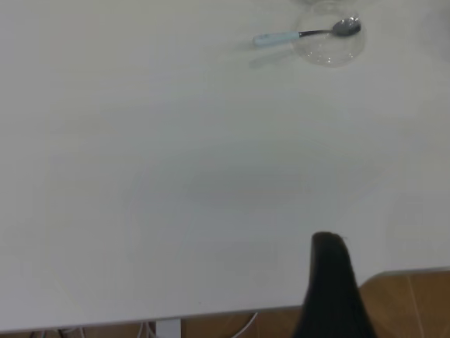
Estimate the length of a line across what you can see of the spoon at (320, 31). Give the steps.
True size ≈ 13.0 cm
Edges: (255, 45), (361, 24)
Size in pixels = √((361 − 255)² + (45 − 24)²) = 108 px
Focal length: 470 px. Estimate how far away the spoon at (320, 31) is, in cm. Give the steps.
Depth = focal length × true size / size in pixels = 470 × 13.0 / 108 = 56.6 cm
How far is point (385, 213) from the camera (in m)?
0.481
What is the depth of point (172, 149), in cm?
51.4
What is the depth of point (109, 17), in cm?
59.2
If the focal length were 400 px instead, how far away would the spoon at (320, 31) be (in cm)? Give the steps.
Depth = focal length × true size / size in pixels = 400 × 13.0 / 108 = 48.1 cm
